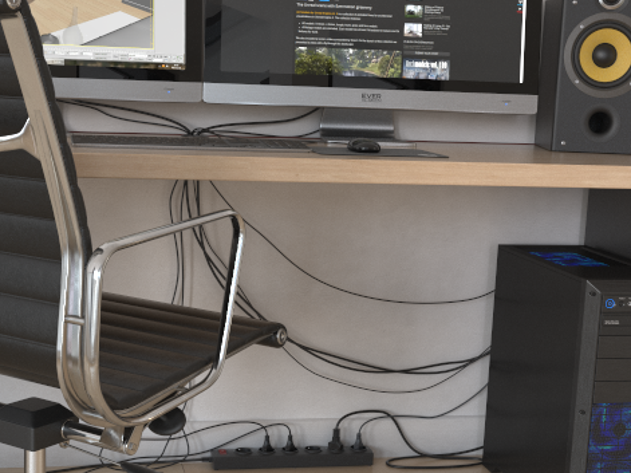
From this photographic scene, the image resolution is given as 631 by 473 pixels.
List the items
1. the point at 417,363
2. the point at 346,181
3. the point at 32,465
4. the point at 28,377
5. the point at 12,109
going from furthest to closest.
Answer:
the point at 417,363 → the point at 346,181 → the point at 32,465 → the point at 28,377 → the point at 12,109

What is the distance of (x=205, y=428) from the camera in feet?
8.77

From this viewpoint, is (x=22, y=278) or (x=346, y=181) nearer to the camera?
(x=22, y=278)

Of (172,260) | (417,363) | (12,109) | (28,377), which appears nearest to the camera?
(12,109)

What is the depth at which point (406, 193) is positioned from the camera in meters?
2.75

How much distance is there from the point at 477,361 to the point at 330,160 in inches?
37.5

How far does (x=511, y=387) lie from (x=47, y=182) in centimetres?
138

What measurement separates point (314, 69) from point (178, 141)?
422mm

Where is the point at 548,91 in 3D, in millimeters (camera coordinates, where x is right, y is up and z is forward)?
(508, 314, 2628)

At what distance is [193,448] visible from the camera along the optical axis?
2706 millimetres

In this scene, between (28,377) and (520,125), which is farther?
(520,125)

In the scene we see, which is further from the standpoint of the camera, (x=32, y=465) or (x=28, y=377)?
(x=32, y=465)

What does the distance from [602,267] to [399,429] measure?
25.8 inches

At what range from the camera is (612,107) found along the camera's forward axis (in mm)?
2537

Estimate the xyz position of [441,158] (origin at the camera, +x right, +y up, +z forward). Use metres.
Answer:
(0.23, 0.14, 2.20)

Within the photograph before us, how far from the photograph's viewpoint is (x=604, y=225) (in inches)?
107

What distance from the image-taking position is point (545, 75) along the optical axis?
2679 millimetres

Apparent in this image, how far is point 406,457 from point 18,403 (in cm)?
119

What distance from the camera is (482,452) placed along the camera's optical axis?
2.87 m

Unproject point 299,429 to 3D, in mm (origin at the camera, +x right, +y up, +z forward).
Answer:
(-38, -451, 2758)

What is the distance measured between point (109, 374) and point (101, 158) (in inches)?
15.9

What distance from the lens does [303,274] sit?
272cm

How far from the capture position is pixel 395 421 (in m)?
2.80
